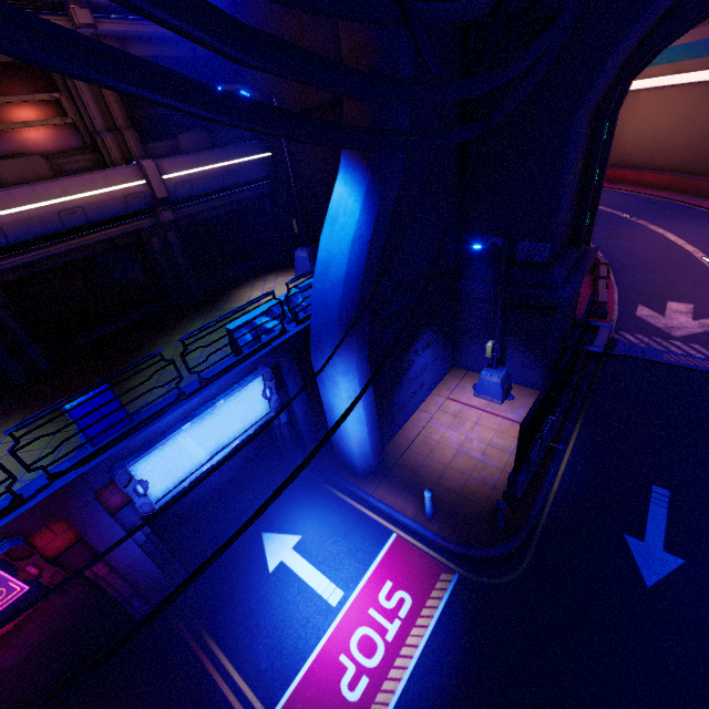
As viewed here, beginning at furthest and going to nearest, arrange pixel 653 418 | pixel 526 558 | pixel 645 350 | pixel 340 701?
pixel 645 350 → pixel 653 418 → pixel 526 558 → pixel 340 701

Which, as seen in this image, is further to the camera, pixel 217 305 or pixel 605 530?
pixel 217 305

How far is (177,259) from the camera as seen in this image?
1252cm

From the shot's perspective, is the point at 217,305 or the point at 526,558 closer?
the point at 526,558

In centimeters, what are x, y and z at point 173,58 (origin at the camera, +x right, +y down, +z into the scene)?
(-573, -937, 1121)

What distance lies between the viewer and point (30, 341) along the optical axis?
9.98m

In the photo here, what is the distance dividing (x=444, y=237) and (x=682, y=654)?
9.12m

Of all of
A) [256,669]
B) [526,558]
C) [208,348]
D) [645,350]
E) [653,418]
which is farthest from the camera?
[645,350]

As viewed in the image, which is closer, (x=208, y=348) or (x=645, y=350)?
(x=208, y=348)

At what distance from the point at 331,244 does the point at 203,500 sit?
756 cm

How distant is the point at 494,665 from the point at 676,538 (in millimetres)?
5358

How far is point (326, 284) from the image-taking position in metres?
8.38

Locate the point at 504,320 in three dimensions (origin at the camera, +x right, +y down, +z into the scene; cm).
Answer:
(522, -118, 1233)

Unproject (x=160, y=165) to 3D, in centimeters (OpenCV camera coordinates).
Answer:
(-588, -572, 1073)

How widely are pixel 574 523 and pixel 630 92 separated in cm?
4213

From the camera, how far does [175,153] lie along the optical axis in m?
11.8

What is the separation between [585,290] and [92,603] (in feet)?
74.6

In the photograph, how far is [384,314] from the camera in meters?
9.75

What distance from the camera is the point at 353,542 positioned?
9.48 m

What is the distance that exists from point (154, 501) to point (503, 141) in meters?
12.7

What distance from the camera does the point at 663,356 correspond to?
13648 millimetres

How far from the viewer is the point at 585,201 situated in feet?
38.2

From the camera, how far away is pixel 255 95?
34.3 feet
